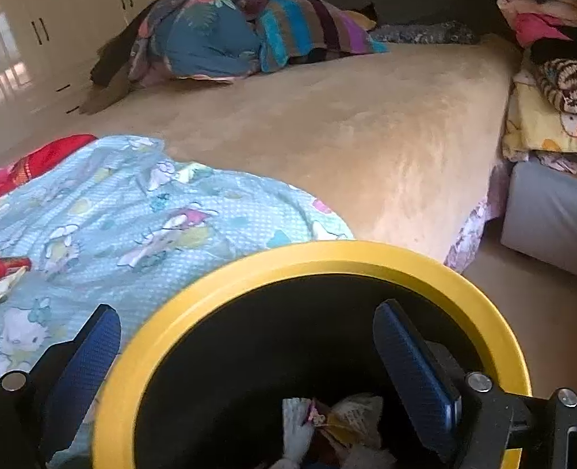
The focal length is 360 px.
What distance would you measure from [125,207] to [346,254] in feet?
1.02

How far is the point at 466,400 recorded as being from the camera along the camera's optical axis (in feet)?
0.24

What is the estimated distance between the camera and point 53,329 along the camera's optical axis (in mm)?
281

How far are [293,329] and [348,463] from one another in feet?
0.47

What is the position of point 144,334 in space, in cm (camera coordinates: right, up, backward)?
(-10.6, -7.7, -24.3)

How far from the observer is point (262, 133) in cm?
62.0

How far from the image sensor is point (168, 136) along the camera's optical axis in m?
0.77

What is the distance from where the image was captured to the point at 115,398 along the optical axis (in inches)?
7.94

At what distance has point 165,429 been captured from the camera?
0.23 meters

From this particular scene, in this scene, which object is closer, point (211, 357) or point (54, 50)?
point (211, 357)

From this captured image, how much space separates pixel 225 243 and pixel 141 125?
749mm

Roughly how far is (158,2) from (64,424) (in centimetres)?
157.9

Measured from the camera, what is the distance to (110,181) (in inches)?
19.68

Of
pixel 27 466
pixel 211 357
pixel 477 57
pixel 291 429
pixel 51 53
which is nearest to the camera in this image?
pixel 27 466

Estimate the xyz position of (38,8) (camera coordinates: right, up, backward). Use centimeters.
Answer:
(-190.8, 179.2, -184.0)

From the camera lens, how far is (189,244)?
0.35m

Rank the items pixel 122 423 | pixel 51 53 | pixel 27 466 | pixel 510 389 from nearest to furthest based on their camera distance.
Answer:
pixel 27 466 < pixel 510 389 < pixel 122 423 < pixel 51 53

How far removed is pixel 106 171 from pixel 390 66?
28.52 inches

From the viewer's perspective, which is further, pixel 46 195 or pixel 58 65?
pixel 58 65

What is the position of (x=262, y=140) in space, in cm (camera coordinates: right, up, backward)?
(-4.3, 16.1, -59.0)

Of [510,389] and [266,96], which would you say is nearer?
[510,389]

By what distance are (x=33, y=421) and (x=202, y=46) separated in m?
1.14

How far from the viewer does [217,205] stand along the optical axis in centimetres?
39.4
